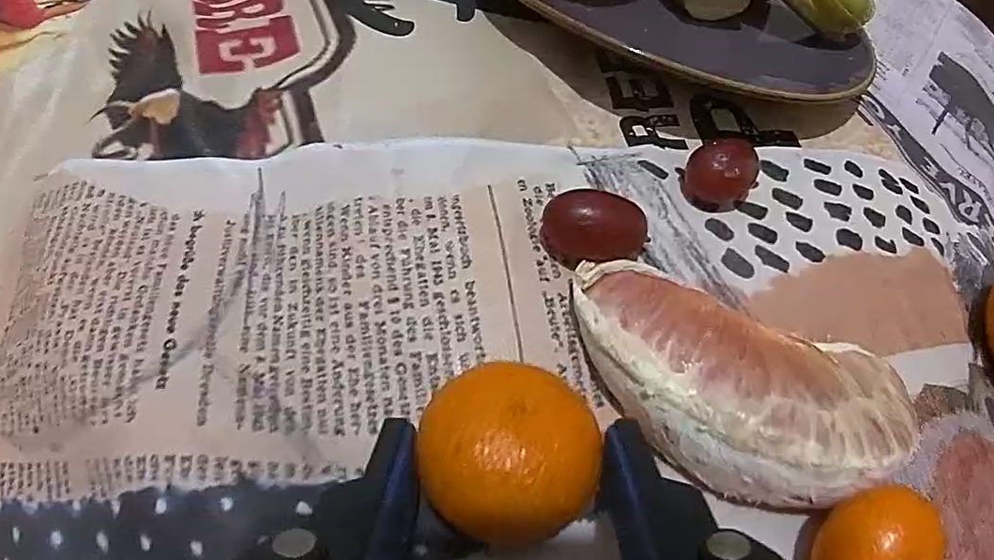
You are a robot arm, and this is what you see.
<question>Can the camera see the table right now?</question>
<answer>Yes</answer>
<question>Tell me how wide the small round orange mandarin at pixel 510,454 is. It may not be in the frame, in which case answer "not visible".</question>
<answer>35 millimeters</answer>
<question>peeled pale pink pomelo segment visible?</question>
<answer>Yes</answer>
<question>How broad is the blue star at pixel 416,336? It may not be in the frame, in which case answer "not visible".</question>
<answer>not visible</answer>
